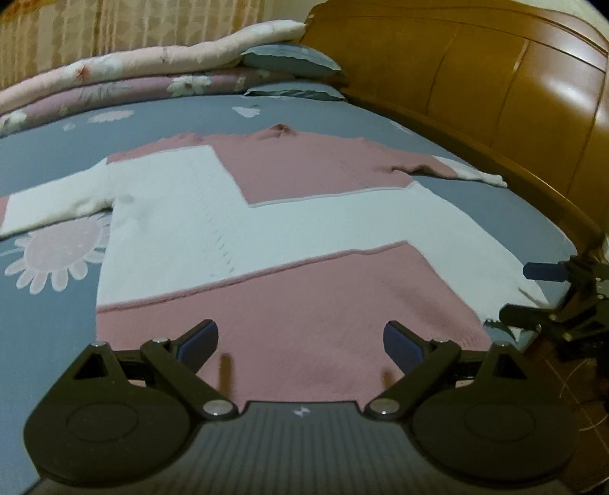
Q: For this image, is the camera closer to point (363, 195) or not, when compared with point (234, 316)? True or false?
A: false
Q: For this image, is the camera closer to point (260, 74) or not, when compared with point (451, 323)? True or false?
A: false
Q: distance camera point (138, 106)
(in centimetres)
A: It's about 68.7 centimetres away.
